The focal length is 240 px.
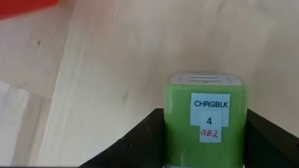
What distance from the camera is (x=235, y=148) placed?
87mm

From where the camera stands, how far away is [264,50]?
4.27 inches

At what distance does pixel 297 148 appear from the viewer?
0.207ft

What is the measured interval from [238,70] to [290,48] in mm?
26

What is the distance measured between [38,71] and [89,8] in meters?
0.045

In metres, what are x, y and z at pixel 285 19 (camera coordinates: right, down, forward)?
(0.062, -0.030, 0.104)

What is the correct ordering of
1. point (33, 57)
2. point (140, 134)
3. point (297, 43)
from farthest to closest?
1. point (33, 57)
2. point (297, 43)
3. point (140, 134)

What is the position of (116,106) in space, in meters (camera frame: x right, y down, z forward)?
(-0.017, 0.012, 0.129)

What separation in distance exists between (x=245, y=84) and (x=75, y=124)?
93 millimetres

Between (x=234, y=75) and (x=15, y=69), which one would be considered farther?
(x=15, y=69)

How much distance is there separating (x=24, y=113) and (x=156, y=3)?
95mm

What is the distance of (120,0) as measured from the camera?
0.117m

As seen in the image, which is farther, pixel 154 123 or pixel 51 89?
pixel 51 89

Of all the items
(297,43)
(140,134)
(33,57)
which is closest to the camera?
(140,134)

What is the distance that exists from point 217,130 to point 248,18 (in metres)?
0.056

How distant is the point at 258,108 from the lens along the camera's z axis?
0.377 feet

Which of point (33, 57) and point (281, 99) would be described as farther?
point (33, 57)

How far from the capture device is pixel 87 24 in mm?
122

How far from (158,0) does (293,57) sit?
0.069 metres

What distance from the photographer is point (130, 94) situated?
0.126 meters

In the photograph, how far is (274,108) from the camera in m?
0.113

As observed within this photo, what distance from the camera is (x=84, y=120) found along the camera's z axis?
135 mm

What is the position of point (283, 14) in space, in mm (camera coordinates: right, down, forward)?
(62, -32, 103)
